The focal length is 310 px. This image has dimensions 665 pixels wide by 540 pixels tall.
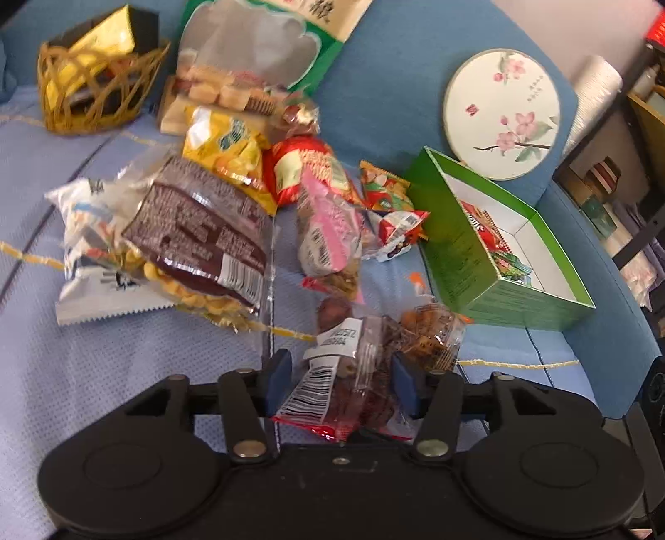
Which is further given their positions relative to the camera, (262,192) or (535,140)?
(535,140)

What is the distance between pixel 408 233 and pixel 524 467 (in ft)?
0.761

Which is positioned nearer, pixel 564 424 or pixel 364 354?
pixel 564 424

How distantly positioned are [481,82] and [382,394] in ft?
1.278

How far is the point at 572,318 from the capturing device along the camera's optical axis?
1.141ft

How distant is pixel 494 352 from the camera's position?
0.275 metres

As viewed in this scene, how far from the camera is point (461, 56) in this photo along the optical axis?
0.300 metres

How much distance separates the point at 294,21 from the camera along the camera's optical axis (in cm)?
20.6

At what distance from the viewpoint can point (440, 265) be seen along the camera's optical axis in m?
0.297

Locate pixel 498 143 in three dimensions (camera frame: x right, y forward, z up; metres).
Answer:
(0.224, 0.368, 0.202)

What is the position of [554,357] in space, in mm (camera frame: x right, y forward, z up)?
(281, 331, -95)

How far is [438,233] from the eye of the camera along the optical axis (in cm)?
30.7

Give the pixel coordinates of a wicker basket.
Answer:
(96, 87)

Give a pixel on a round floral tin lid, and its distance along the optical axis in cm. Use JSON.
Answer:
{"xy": [505, 112], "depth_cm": 33.4}

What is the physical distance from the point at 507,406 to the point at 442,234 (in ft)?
0.818

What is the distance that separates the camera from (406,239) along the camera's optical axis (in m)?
0.268

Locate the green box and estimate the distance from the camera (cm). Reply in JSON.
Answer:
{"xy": [478, 266], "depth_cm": 25.2}

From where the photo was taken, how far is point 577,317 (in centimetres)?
35.2

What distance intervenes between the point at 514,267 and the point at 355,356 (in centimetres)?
27.6
